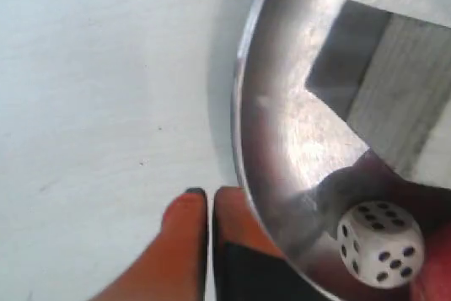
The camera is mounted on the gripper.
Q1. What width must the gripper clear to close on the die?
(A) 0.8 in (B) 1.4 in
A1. B

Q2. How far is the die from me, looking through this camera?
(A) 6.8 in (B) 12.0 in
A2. A

